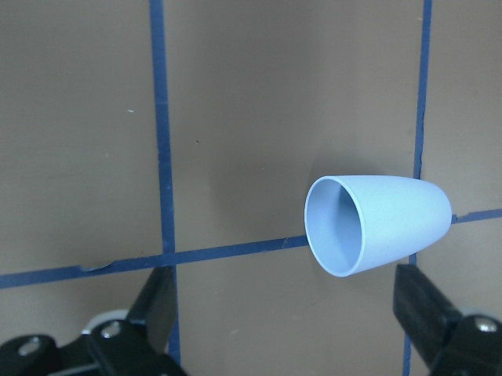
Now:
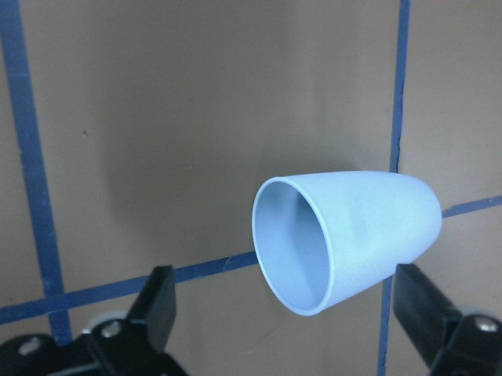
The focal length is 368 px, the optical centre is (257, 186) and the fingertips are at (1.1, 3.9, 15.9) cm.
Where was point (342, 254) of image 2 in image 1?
[372, 235]
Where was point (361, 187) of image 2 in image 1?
[389, 187]
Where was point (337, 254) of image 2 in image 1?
[368, 234]
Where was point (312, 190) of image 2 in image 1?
[353, 186]
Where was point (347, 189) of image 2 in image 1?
[379, 188]
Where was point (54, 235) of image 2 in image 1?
[173, 210]
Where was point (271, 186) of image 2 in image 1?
[321, 182]
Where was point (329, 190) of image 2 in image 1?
[365, 188]
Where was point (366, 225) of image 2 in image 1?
[392, 215]
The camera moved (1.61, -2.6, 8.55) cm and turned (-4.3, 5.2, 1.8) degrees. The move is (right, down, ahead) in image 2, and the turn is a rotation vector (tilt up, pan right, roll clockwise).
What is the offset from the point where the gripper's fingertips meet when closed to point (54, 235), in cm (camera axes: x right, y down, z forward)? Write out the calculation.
Match in image 1: (173, 210)
Lens distortion: small
With the camera's turn undone = (173, 210) rotated by (4.3, -5.2, -1.8) degrees = (138, 186)
Parallax in x = 138 - 54 = 84 px
Pixels from centre = 138 - 257 = -119 px
Depth = (focal length * move right - pixels from centre * move ahead) / parallax = (368 * 1.61 - (-119) * 8.55) / 84 = (592.48 - (-1017.45)) / 84 = 1609.93 / 84 = 19.2 cm
Right of the camera = (x - centre x) * depth / focal length = (54 - 257) * 19.2 / 368 = -10.6 cm
Down from the camera = (y - centre y) * depth / focal length = (235 - 186) * 19.2 / 368 = 2.6 cm
Offset = (right, down, depth) - fingertips = (-10.6, 2.6, 19.2) - (1.1, 3.9, 15.9) = (-11.7, -1.3, 3.3) cm
Between the fingers? no
